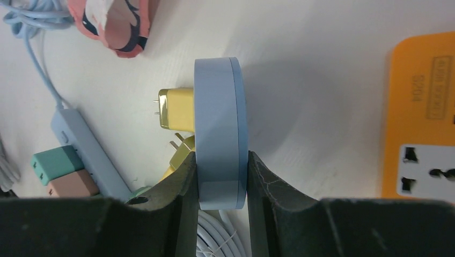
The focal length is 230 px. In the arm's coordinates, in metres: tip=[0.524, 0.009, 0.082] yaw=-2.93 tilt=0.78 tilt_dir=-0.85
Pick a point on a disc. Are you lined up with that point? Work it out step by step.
Disc: pixel (220, 128)
Spot straight below the gripper: (259, 131)
Error right in the image ~ 0.010 m, after correcting for the viewing angle (in raw pixels, the point is left of the landing spot)
Error up in the image ~ 0.023 m
Image right, in the arm's axes = (cos(yaw), sin(yaw)) = (cos(-2.93), sin(-2.93)) = (-0.978, -0.210)
Image up, in the arm's axes = (-sin(yaw), cos(yaw)) = (0.210, -0.978)
Move = error right * image right + error up * image up = 0.010 * (-0.978, -0.210) + 0.023 * (0.210, -0.978) = (-0.005, -0.025) m
Target = tip + move = (0.524, 0.009) + (-0.005, -0.025) = (0.519, -0.016) m
Length of the move = sqrt((-0.005)**2 + (-0.025)**2) = 0.025 m
Lined up (within 0.02 m)? 0.025 >= 0.02, so no
